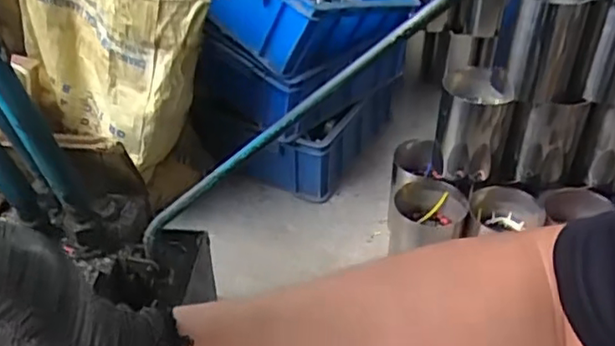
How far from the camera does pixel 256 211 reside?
4.233 feet

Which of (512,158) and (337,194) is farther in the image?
(337,194)

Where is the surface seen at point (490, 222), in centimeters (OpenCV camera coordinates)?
(32.8, 8.9, 110.5)

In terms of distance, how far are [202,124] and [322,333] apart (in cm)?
103.8

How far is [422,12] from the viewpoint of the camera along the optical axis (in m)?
0.422

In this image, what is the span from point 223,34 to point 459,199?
535 millimetres

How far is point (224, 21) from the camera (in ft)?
3.778

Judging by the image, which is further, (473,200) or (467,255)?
(473,200)

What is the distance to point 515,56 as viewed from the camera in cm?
95.4

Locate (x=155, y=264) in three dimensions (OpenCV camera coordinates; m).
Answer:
(-0.161, 0.097, 0.660)

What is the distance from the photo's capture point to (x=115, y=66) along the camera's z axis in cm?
100.8

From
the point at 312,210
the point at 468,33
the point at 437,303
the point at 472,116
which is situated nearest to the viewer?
the point at 437,303

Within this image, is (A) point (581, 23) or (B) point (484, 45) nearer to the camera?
(A) point (581, 23)

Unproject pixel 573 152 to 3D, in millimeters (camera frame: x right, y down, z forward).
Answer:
(459, -34, 1066)

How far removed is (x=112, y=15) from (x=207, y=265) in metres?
0.402

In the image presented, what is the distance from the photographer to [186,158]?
1329 mm

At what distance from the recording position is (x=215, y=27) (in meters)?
1.176

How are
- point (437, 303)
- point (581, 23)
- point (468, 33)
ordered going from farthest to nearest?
point (468, 33) → point (581, 23) → point (437, 303)

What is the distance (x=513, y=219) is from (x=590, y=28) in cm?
34.9

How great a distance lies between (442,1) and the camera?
419 mm

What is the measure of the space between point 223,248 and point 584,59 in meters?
0.693

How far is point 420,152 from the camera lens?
125.7cm

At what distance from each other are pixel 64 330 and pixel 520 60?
2.880ft
